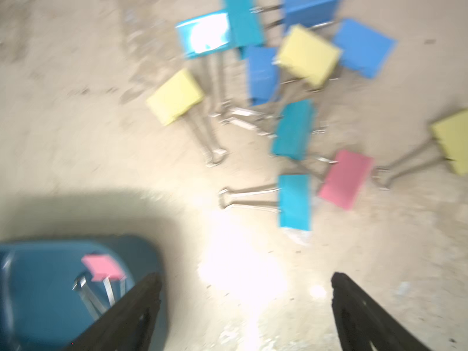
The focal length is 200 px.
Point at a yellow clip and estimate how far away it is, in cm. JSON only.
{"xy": [180, 93], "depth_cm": 21.3}
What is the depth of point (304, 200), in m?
0.193
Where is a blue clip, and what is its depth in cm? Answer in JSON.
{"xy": [367, 46], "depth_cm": 18.9}
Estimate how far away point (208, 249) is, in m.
0.226
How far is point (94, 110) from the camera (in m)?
0.244
